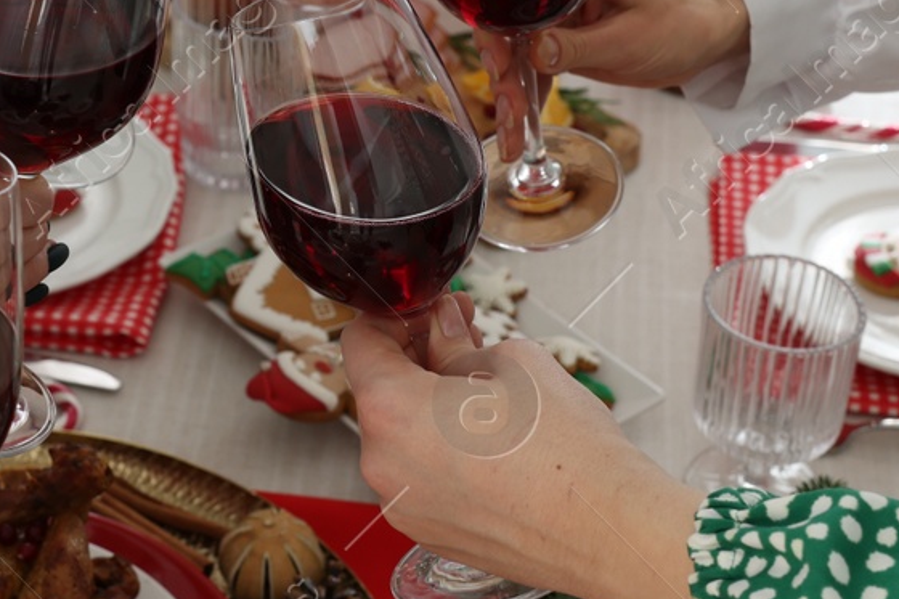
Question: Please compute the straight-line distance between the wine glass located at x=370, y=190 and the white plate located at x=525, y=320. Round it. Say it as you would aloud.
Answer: twenty-eight centimetres

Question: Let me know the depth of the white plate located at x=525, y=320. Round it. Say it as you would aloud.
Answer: one hundred seven centimetres

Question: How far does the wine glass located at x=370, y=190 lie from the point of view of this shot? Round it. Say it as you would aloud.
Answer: eighty-two centimetres

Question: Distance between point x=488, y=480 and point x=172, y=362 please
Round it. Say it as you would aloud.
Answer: twenty-nine centimetres

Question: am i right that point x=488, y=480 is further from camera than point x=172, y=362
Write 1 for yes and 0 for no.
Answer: 0

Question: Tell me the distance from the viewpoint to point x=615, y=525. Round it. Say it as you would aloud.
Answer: seventy-eight centimetres

